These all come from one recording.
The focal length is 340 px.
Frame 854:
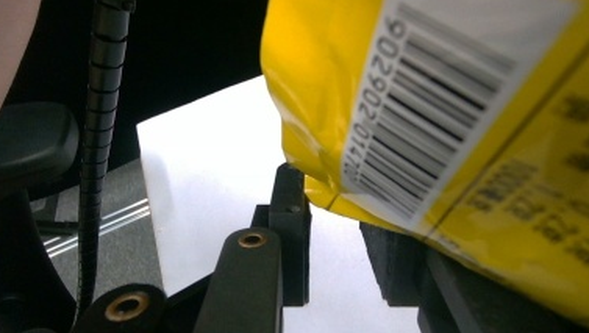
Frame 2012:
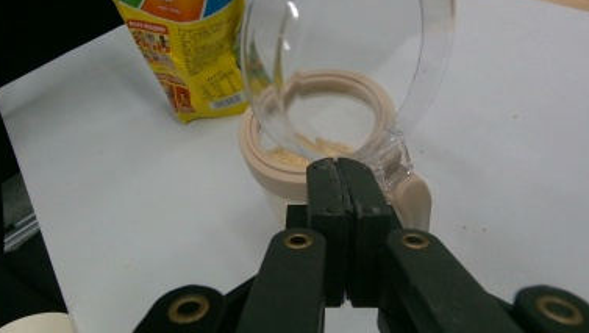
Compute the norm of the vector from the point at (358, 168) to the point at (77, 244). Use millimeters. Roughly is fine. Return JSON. {"answer_mm": 264}
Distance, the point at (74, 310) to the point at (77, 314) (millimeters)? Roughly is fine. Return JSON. {"answer_mm": 5}
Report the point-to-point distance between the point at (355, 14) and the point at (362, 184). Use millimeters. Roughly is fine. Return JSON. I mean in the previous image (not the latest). {"answer_mm": 39}
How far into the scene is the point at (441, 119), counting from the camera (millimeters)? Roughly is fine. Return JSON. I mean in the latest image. {"answer_mm": 272}
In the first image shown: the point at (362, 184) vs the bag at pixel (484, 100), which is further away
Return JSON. {"answer": "point at (362, 184)"}
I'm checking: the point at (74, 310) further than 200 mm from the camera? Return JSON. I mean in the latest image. {"answer": true}
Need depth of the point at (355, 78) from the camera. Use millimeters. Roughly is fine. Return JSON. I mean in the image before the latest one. {"answer_mm": 67}
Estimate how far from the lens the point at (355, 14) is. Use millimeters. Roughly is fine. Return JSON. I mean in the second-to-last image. {"answer_mm": 61}
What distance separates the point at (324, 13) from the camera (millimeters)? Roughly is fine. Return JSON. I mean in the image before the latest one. {"answer_mm": 66}
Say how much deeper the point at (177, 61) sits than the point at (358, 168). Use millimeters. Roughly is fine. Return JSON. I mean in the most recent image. {"answer_mm": 175}
